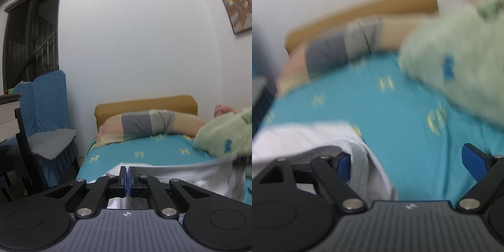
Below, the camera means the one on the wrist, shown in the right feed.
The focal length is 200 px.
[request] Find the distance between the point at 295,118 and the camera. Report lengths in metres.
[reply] Estimated at 0.561 m.
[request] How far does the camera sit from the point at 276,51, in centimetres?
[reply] Its depth is about 111.0 cm.
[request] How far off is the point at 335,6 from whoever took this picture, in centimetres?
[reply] About 97.2 cm from the camera.
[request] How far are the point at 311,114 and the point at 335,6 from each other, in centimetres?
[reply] Just about 76.5 cm.
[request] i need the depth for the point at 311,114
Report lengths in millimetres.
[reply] 548 mm, roughly.
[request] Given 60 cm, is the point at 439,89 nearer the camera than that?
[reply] Yes.
